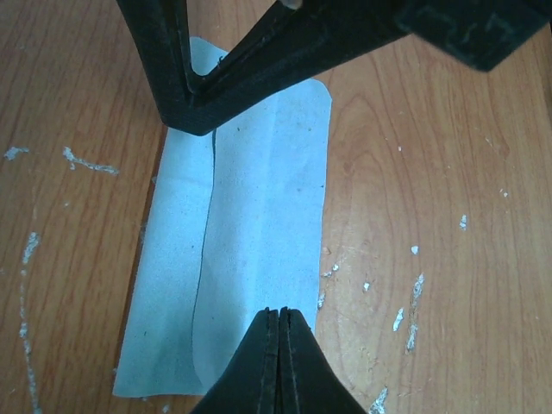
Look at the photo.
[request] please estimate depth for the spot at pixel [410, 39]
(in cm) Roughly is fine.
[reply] about 18 centimetres
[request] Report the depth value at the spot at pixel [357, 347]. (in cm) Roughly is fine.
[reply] about 13 centimetres
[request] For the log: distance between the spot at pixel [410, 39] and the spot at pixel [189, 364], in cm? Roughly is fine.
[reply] about 19 centimetres
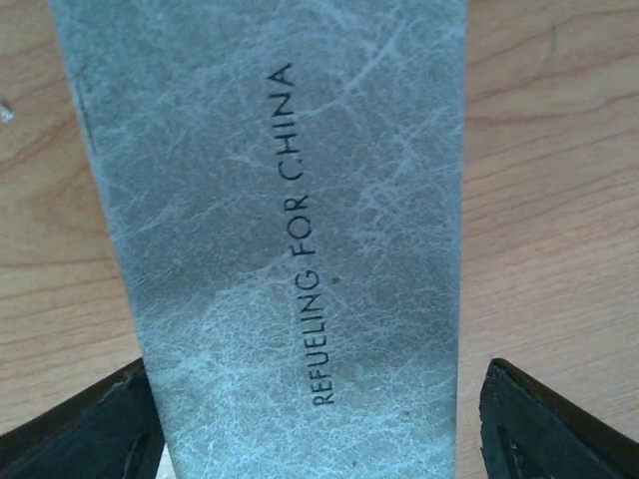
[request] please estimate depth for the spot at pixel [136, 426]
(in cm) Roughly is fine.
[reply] about 8 centimetres
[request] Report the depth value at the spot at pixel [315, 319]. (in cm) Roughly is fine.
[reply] about 8 centimetres
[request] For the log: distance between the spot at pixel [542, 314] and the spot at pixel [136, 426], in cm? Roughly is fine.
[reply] about 12 centimetres
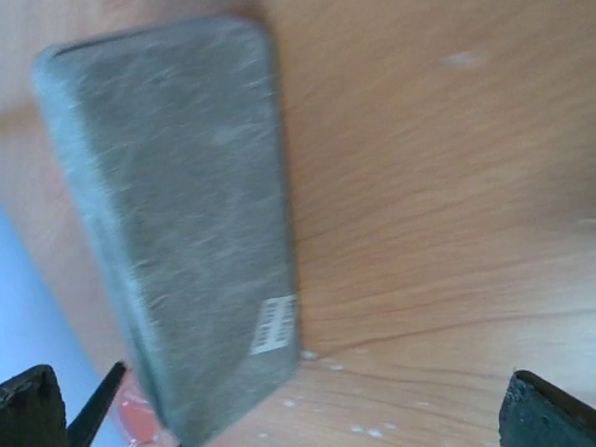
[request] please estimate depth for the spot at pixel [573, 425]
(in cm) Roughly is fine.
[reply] about 7 centimetres
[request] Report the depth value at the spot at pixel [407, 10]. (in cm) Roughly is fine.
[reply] about 11 centimetres
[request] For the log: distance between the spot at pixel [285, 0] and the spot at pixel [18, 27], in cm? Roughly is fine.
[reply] about 25 centimetres
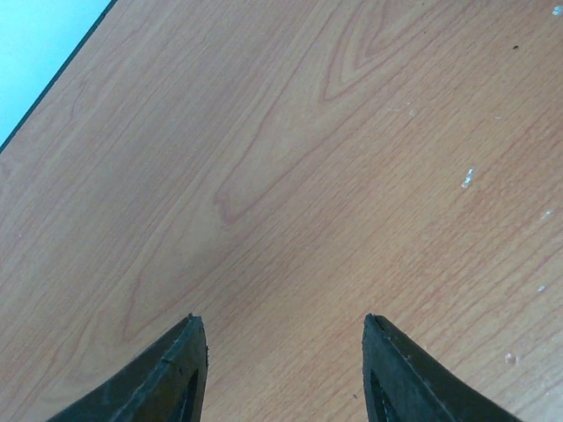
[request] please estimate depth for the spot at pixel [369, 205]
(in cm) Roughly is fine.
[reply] about 18 centimetres
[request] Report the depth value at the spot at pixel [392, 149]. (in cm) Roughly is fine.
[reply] about 18 centimetres
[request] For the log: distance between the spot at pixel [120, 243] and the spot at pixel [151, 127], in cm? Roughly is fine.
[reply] about 8 centimetres
